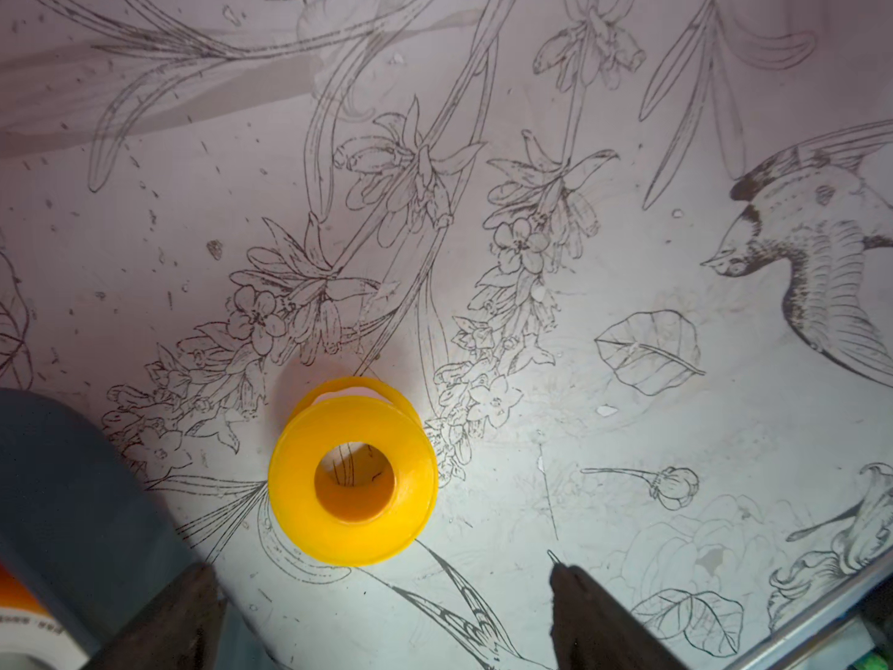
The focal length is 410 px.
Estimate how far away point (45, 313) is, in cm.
14.5
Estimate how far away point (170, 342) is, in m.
0.15
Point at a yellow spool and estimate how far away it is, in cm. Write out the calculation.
Location: (352, 523)
Endpoints: (280, 436), (431, 511)
Span in pixels = √((431 - 280)² + (511 - 436)²) = 169 px
Real span ≈ 5.6 cm
Distance = focal length · real span / span in pixels = 410 · 5.6 / 169 = 13.6 cm
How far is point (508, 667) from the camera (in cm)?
18.9
